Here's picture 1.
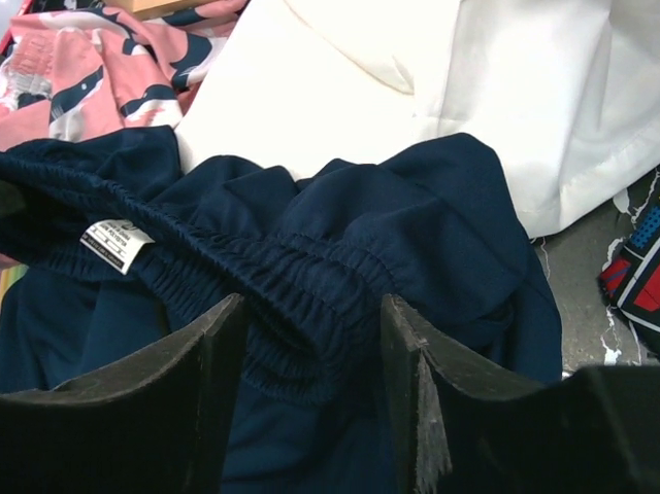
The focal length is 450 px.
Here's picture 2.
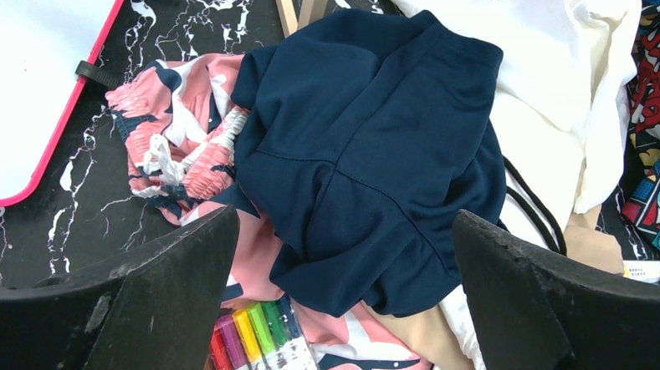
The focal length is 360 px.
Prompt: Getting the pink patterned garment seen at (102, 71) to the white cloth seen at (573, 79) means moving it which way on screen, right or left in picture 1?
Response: Right

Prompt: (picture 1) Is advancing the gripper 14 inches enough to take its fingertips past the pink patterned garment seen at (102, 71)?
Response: Yes

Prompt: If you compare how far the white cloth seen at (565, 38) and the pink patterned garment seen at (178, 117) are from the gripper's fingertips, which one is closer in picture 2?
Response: The pink patterned garment

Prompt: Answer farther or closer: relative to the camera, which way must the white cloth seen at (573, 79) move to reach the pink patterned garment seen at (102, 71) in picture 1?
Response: Farther

